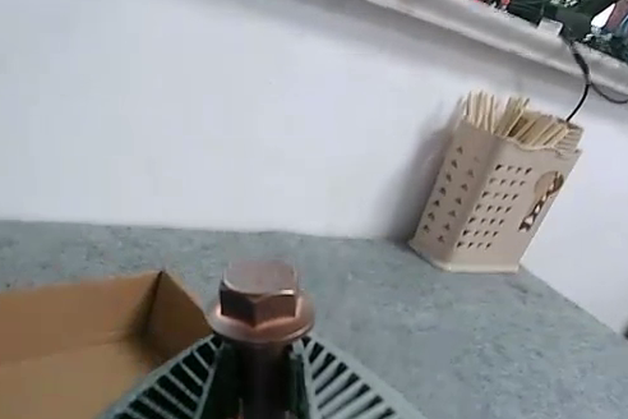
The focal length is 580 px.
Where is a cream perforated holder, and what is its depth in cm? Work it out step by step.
Pixel: (509, 159)
Opposite edges: (454, 269), (531, 111)
Size in pixels = sqrt((531 - 454)^2 + (269 - 111)^2) = 176 px
Real size ≈ 20.1 cm
Depth = focal length * real size / size in pixels = 580 * 20.1 / 176 = 66.2 cm
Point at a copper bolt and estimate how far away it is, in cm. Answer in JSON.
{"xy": [262, 312], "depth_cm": 11.2}
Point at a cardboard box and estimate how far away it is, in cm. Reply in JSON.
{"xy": [4, 373], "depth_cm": 31.2}
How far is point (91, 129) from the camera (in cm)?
45.3
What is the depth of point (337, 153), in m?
0.586
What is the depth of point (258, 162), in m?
0.546
